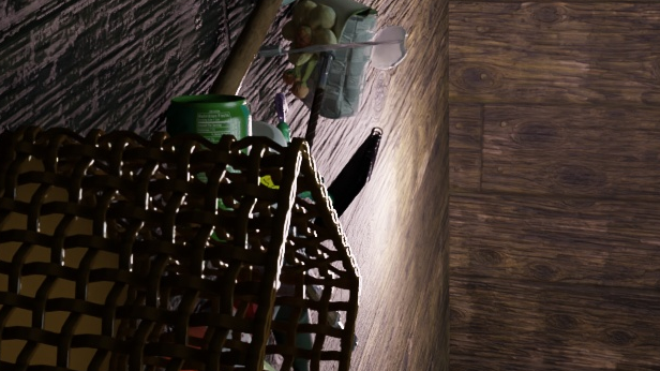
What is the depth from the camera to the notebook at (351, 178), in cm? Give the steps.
Edges: (382, 136), (331, 204)
Actual size parallel to the image plane ≈ 12.1 cm
Size in the image = √((382 - 331)² + (204 - 136)²) = 85 px
Focal length ≈ 980 px
Depth = focal length · actual size / size in the image = 980 · 12.1 / 85 = 139.5 cm
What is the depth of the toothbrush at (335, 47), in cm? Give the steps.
Edges: (261, 49), (404, 46)
Actual size parallel to the image plane ≈ 17.3 cm
Size in the image = √((404 - 261)² + (49 - 46)²) = 143 px
Depth = focal length · actual size / size in the image = 980 · 17.3 / 143 = 118.6 cm
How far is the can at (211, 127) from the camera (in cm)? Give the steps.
Edges: (219, 95), (219, 212)
Actual size parallel to the image plane ≈ 11.4 cm
Size in the image = 212 - 95 = 117 px
Depth = focal length · actual size / size in the image = 980 · 11.4 / 117 = 95.5 cm
